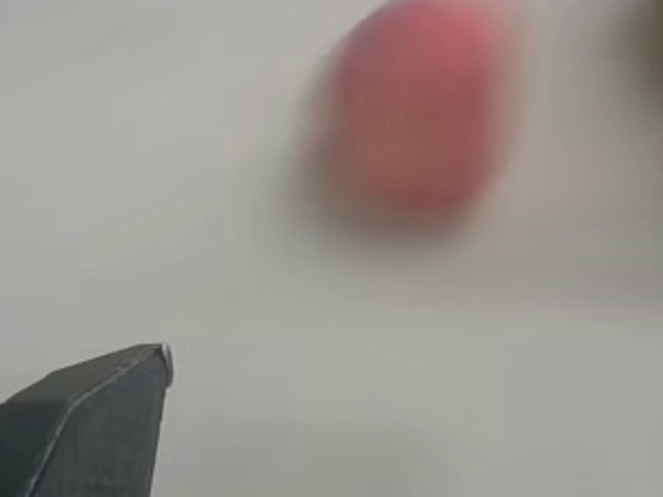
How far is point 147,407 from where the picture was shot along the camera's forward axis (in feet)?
0.31

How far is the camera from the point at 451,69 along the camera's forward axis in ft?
0.74

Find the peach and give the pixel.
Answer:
(411, 105)

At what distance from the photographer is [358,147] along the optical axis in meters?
0.23

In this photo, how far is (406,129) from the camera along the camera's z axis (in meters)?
0.23

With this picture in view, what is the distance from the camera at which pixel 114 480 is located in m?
0.08

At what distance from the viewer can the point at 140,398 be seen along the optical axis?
91 millimetres
